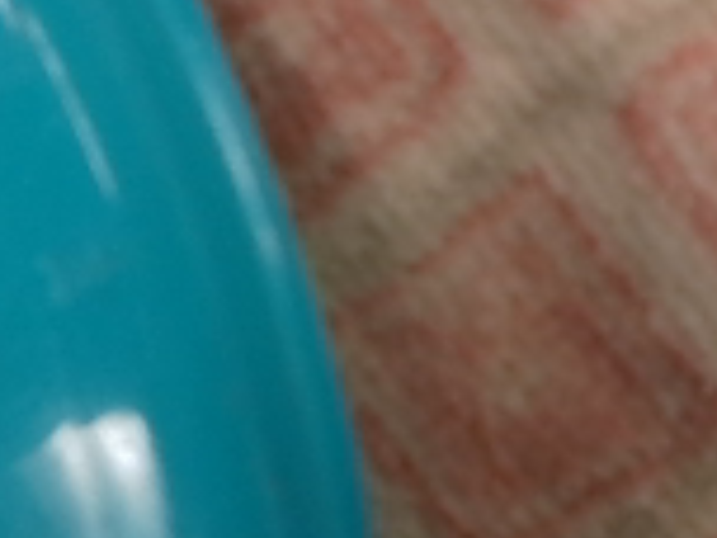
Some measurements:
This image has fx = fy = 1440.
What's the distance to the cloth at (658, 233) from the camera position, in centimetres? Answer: 7.8 centimetres
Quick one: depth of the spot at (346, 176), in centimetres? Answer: 8.3 centimetres
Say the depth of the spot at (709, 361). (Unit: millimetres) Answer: 78 millimetres
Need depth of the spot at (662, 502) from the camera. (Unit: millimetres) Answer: 81 millimetres
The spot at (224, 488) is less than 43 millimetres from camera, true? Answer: no
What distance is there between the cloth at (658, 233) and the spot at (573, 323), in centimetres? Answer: 0.7 centimetres
